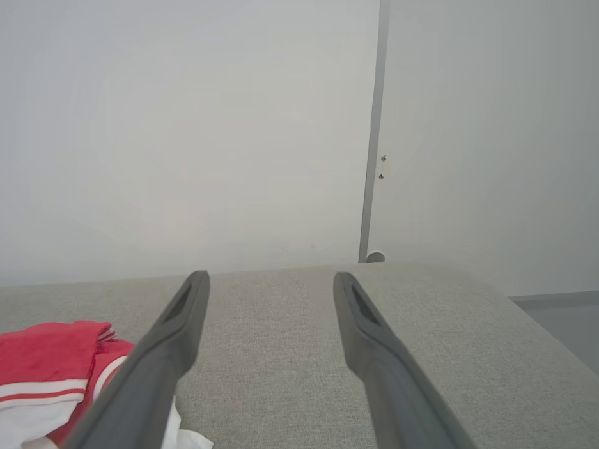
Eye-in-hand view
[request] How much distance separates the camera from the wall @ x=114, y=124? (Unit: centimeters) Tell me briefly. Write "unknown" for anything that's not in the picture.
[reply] Close to 51.6 cm.
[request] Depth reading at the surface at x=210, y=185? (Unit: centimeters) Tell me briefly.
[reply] Somewhere near 59.1 cm.
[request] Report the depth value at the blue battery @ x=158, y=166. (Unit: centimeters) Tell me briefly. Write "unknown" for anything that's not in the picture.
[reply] unknown
